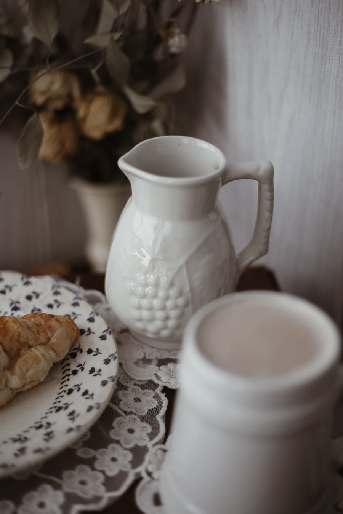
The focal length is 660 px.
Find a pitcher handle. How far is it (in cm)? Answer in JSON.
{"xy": [263, 208], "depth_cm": 51.7}
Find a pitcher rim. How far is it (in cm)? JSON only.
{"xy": [172, 179], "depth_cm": 44.9}
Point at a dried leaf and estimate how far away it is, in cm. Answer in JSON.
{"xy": [29, 142], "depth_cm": 58.7}
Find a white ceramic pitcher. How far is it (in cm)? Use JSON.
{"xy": [178, 236], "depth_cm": 47.2}
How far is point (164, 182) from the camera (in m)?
0.45
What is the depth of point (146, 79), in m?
0.69
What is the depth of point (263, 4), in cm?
59.5
